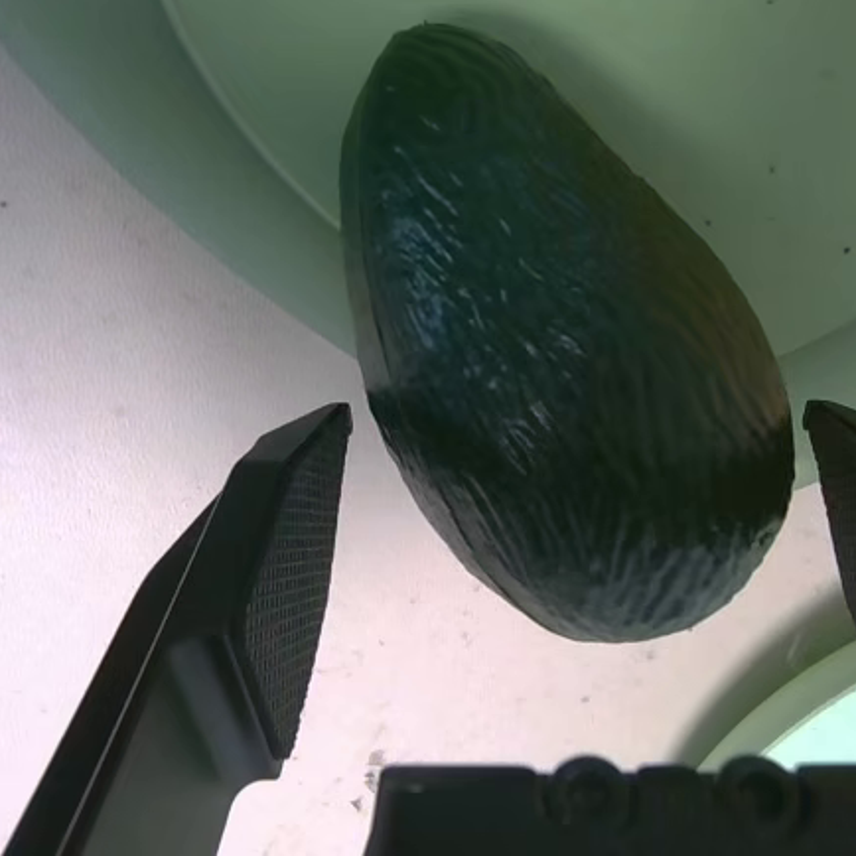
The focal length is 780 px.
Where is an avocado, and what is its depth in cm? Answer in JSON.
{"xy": [569, 363], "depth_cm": 10.1}
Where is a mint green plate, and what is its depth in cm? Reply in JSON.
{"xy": [744, 52], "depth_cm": 14.1}
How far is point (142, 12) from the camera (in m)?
0.127
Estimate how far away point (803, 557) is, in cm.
18.8
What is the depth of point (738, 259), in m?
0.156
